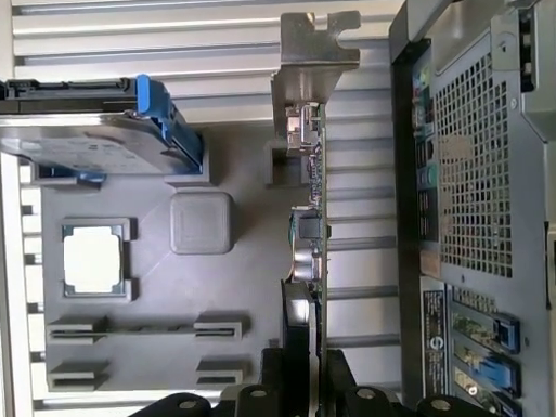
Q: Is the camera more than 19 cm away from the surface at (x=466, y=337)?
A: Yep.
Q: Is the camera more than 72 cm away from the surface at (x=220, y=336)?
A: Nope.
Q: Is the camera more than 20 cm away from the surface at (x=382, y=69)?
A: Yep.
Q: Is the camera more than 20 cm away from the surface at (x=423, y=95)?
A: Yep.
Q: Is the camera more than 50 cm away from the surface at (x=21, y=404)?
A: Nope.
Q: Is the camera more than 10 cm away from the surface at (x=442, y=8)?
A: Yep.
